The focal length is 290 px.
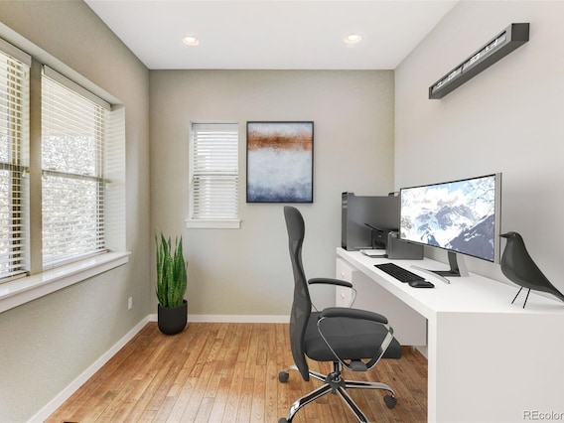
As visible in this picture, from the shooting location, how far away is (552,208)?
138 centimetres

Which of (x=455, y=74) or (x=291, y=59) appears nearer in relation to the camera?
(x=455, y=74)

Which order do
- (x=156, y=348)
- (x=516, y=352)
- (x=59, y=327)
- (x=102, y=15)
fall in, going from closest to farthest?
(x=516, y=352) → (x=59, y=327) → (x=102, y=15) → (x=156, y=348)

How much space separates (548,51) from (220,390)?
2.59m

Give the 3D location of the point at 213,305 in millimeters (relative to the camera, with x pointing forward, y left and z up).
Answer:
(2993, 722, -988)

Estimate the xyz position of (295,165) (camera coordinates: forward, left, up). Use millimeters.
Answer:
(2984, -134, 480)

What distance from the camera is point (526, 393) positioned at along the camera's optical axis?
117cm

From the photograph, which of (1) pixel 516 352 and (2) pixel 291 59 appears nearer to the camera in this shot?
(1) pixel 516 352

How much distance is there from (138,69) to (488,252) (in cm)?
311

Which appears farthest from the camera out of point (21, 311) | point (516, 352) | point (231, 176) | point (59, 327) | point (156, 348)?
point (231, 176)

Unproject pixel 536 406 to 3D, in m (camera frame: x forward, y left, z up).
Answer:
(1.17, -0.99, -0.76)

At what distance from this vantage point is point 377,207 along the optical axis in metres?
2.71

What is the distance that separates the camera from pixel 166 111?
9.65ft

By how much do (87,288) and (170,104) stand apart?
1932mm

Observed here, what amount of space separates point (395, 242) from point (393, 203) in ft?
1.81

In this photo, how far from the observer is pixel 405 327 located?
2280 mm

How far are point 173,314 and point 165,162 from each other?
60.2 inches

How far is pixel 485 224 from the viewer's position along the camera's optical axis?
143 centimetres

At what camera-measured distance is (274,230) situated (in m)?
3.00

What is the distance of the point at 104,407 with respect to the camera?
1698 mm

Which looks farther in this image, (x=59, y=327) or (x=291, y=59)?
(x=291, y=59)

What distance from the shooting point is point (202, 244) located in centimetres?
297

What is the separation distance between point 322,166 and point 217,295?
5.72 ft
